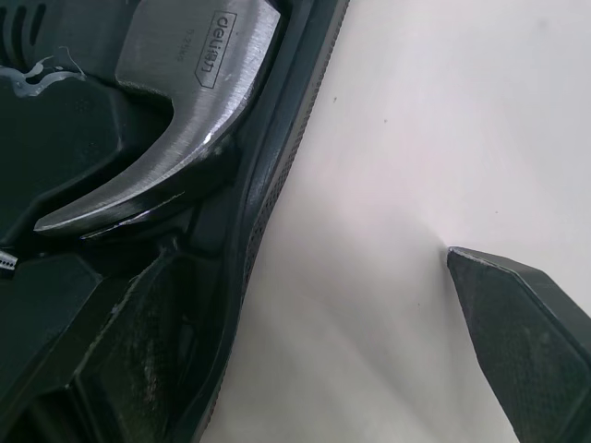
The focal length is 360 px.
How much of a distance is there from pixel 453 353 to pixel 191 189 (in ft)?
0.262

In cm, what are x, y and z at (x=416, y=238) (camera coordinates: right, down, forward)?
(3.4, 0.4, 10.1)

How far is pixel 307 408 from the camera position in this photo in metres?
0.096

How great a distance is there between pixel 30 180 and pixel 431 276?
0.101m

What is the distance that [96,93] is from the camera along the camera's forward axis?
0.081m

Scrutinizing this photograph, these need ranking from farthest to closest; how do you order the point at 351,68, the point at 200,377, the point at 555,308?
1. the point at 351,68
2. the point at 200,377
3. the point at 555,308

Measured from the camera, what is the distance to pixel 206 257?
86mm

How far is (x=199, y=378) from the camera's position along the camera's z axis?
8.2 cm

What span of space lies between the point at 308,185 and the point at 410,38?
5.4 centimetres

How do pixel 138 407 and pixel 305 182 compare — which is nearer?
pixel 138 407

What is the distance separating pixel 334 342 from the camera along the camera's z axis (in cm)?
9.8

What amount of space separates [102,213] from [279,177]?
0.131ft

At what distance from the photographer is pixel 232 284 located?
0.273 ft

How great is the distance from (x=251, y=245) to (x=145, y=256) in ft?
0.080

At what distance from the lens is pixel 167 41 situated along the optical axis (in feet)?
0.266

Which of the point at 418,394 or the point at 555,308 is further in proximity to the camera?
the point at 418,394

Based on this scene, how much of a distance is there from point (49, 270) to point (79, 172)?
2.2cm

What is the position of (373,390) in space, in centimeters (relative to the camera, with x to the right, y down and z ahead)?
(2.1, 4.5, 9.6)

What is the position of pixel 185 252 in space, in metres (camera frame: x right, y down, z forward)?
(-0.026, 0.007, 0.085)

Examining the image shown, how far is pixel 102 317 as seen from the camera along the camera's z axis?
61 millimetres

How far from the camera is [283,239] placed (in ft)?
0.338

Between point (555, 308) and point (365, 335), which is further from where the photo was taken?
point (365, 335)

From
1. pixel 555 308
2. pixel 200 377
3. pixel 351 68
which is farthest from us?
pixel 351 68
